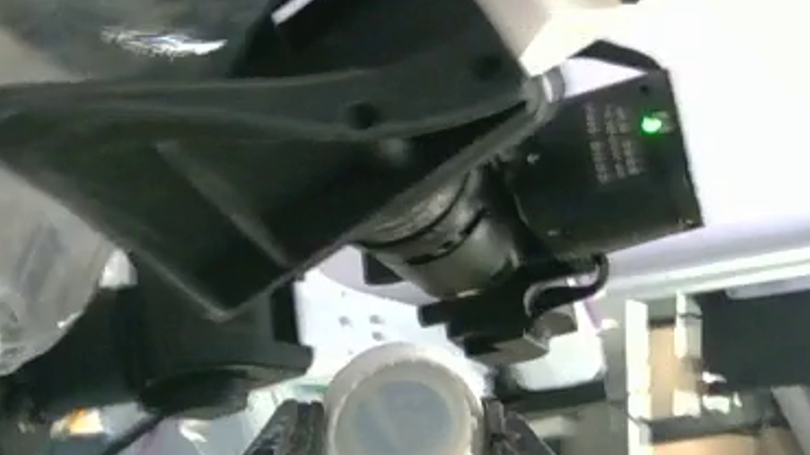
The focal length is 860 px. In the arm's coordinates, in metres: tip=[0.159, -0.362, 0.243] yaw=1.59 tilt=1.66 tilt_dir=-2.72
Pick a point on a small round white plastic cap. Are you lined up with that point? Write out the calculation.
Small round white plastic cap: pixel (403, 403)
Where the gripper would land if it went straight down: left of the image
Error right in the image ≈ -0.006 m (as if seen from straight overhead; perspective puts the point's pixel right of the landing spot)
Error up in the image ≈ -0.005 m
Image right, in the arm's axes = (cos(yaw), sin(yaw)) = (cos(1.59), sin(1.59)) = (-0.019, 1.000)
Image up, in the arm's axes = (-sin(yaw), cos(yaw)) = (-1.000, -0.019)
Move = error right × image right + error up × image up = -0.006 × (-0.019, 1.000) + (-0.005) × (-1.000, -0.019) = (0.005, -0.006) m
New position = tip + move = (0.159, -0.362) + (0.005, -0.006) = (0.164, -0.368) m
Length of the move = √(0.005² + (-0.006)²) = 0.008 m
Lined up (within 0.02 m)? 0.008 < 0.02, so yes
